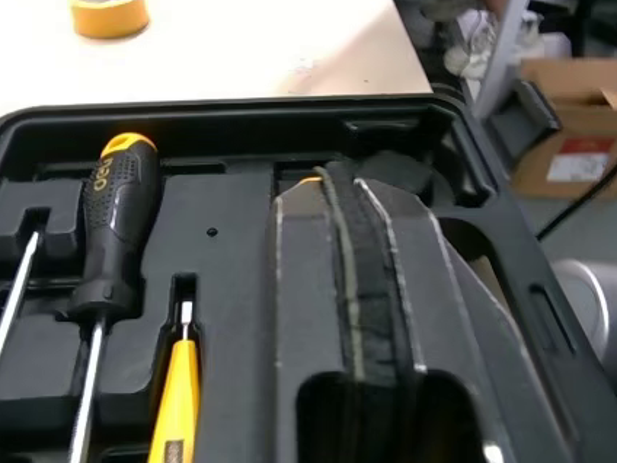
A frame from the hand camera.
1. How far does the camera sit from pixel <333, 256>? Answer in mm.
The camera is 65 mm from pixel <333, 256>.
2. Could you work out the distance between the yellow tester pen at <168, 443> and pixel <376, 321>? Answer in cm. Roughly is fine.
10 cm
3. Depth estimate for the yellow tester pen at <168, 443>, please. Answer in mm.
143 mm.
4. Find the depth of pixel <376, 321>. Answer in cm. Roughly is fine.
It's roughly 6 cm from the lens.
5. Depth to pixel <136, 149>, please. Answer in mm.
Looks like 210 mm.
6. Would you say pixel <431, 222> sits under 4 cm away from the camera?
No.
